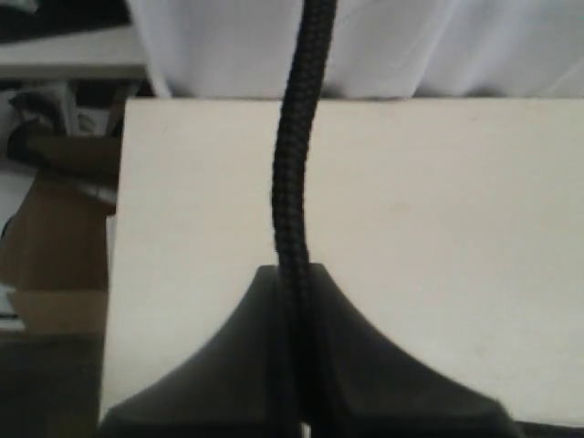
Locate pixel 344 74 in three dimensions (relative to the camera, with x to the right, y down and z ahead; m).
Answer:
(0.050, -0.116, 0.419)

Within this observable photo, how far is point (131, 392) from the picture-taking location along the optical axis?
13.09 inches

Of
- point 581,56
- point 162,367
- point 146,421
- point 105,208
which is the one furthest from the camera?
point 105,208

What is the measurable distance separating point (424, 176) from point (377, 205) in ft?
0.183

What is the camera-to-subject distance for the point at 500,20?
0.369 m

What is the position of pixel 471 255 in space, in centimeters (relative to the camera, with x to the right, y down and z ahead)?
(15.6, 4.9, 38.9)

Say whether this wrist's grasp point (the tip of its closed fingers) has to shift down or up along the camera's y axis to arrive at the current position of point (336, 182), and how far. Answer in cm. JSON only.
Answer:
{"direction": "up", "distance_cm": 4.6}

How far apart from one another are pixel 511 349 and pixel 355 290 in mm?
130

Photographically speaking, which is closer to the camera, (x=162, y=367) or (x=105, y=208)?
(x=162, y=367)

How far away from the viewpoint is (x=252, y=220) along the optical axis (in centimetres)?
39.2

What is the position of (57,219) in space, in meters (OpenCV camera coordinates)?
(-0.364, 0.032, 0.710)

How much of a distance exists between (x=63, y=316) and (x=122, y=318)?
36.1 centimetres

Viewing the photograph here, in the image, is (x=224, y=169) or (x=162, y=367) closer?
(x=162, y=367)

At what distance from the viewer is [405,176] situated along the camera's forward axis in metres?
0.417

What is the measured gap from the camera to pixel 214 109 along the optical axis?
43.5cm

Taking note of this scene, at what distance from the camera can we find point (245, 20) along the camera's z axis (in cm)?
35.3

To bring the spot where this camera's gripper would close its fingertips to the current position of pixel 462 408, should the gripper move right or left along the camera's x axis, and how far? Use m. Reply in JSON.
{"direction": "right", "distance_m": 0.018}

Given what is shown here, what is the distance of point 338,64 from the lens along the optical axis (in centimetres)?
40.6

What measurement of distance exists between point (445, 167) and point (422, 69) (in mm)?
93

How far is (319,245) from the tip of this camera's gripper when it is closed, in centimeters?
26.7

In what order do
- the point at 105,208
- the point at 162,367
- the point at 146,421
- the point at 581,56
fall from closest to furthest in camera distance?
1. the point at 146,421
2. the point at 162,367
3. the point at 581,56
4. the point at 105,208

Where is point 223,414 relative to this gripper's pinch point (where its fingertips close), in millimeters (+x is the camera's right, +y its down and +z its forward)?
(-10, -6, -66)

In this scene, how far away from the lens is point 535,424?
339 millimetres

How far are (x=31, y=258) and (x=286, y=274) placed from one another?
66.5cm

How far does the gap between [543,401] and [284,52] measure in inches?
13.66

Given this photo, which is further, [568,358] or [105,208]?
[105,208]

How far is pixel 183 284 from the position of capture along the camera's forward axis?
0.366m
